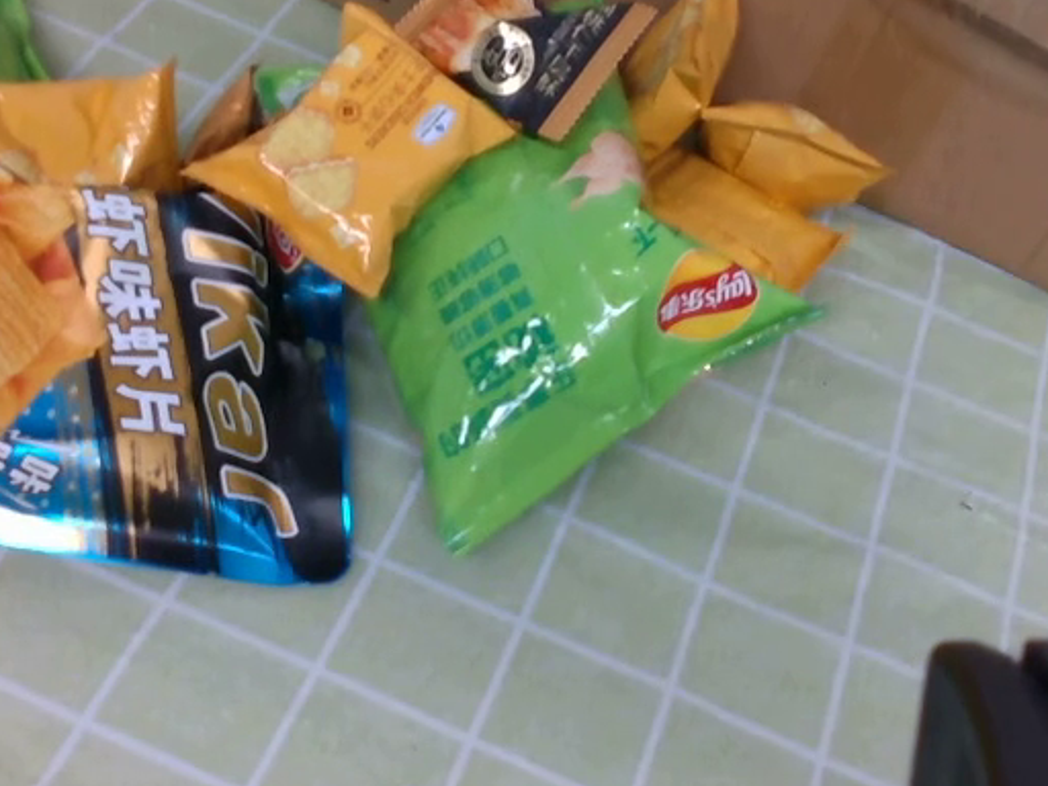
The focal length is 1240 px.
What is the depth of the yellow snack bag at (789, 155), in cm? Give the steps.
Actual size: about 3.4 cm
Opposite edges: (769, 192), (811, 115)
Apparent size = sqrt((811 - 769)^2 + (192 - 115)^2) = 88 px
Distance = focal length * actual size / apparent size = 1240 * 3.4 / 88 = 47.9 cm
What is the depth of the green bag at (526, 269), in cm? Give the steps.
Actual size: about 9.9 cm
Opposite edges: (460, 171), (633, 427)
Apparent size = sqrt((633 - 460)^2 + (427 - 171)^2) = 309 px
Distance = focal length * actual size / apparent size = 1240 * 9.9 / 309 = 39.7 cm
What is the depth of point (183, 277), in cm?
37.5
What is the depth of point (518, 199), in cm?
39.0
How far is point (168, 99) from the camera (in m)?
0.393
